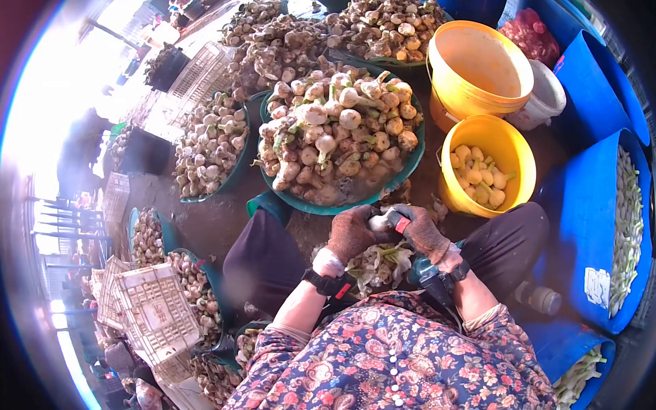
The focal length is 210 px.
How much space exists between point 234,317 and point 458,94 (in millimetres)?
1288

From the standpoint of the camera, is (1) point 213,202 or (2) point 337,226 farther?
(1) point 213,202

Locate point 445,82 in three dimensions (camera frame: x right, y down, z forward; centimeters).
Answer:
(29.2, -31.8, 41.1)

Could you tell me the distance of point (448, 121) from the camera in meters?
0.54

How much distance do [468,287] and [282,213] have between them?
0.56 meters

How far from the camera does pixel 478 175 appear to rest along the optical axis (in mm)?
503

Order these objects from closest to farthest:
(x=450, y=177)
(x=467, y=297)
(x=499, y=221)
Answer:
(x=467, y=297)
(x=499, y=221)
(x=450, y=177)

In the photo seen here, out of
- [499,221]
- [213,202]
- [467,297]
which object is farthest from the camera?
[213,202]

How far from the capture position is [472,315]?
274 millimetres

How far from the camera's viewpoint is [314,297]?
1.120ft

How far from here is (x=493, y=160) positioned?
51.1 centimetres

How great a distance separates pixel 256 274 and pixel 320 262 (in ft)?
0.64

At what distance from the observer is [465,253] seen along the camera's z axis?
14.85 inches

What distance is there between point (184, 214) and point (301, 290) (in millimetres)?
1127

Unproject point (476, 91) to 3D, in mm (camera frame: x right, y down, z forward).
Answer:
(327, -262, 338)

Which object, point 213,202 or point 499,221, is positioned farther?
point 213,202

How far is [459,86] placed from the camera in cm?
36.8

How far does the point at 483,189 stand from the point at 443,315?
0.41 m

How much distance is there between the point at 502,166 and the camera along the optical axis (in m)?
0.48

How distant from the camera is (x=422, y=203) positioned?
0.66 meters

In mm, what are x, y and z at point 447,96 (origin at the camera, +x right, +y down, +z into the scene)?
(325, -307, 464)

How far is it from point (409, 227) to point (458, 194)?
19.0cm
